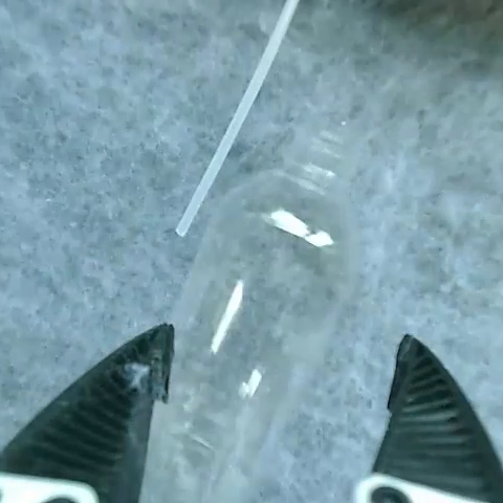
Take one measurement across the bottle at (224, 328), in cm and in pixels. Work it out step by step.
Real span ≈ 4.8 cm
Edge pixels: (175, 309), (313, 364)
Apparent span = √((313 - 175)² + (364 - 309)²) = 149 px
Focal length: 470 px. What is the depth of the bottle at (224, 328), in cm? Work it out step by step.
Depth = focal length · real span / apparent span = 470 · 4.8 / 149 = 15.1 cm
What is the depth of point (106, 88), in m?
0.14
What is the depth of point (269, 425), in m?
0.16
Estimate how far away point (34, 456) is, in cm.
8.0
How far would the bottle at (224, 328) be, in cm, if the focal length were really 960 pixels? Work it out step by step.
Depth = focal length · real span / apparent span = 960 · 4.8 / 149 = 30.9 cm
